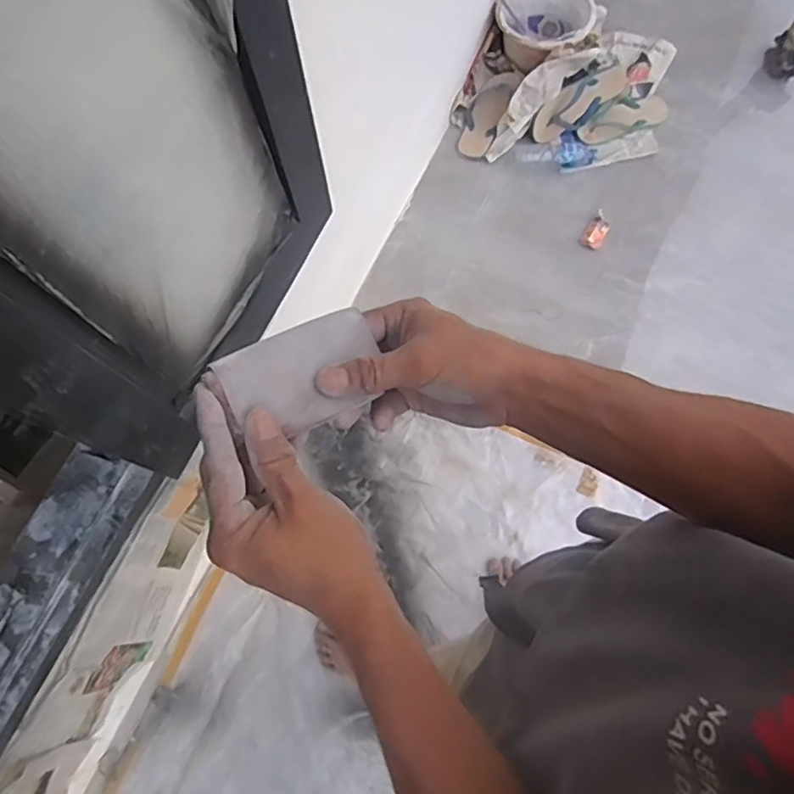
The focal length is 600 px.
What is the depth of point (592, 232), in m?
1.571
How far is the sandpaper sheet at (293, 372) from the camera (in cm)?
34.8
